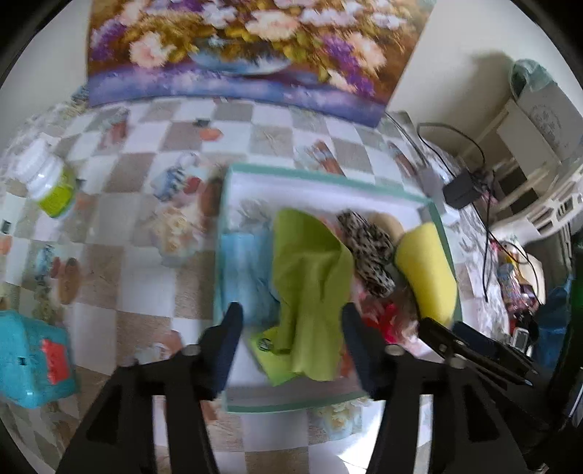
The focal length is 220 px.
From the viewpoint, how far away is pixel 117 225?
0.190 metres

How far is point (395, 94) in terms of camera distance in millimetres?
379

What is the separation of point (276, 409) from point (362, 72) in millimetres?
476

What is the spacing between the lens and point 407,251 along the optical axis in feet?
0.576

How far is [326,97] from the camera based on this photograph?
323 mm

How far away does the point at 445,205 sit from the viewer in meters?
0.306

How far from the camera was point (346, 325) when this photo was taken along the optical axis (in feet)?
0.346

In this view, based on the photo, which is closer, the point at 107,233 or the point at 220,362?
the point at 220,362

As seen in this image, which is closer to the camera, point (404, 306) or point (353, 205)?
point (404, 306)

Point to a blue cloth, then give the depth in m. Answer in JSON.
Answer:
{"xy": [244, 266], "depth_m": 0.183}

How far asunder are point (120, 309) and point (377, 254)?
251 mm

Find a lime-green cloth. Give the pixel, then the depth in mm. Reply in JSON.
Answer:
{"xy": [310, 277], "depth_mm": 153}

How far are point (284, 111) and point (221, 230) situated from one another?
255mm

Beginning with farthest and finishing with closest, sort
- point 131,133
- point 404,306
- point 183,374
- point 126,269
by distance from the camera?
1. point 131,133
2. point 404,306
3. point 126,269
4. point 183,374

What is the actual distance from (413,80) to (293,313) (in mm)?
533

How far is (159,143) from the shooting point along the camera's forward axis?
9.43 inches

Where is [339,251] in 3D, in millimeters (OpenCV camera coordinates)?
(34, 1, 156)

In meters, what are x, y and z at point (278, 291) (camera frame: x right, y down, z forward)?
(-0.009, 0.030, 0.163)

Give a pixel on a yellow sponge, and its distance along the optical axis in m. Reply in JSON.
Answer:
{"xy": [426, 270], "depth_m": 0.173}

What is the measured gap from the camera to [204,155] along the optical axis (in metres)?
0.247

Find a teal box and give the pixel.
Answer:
[33,361]

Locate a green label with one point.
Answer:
(59, 199)

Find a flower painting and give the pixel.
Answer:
(237, 55)
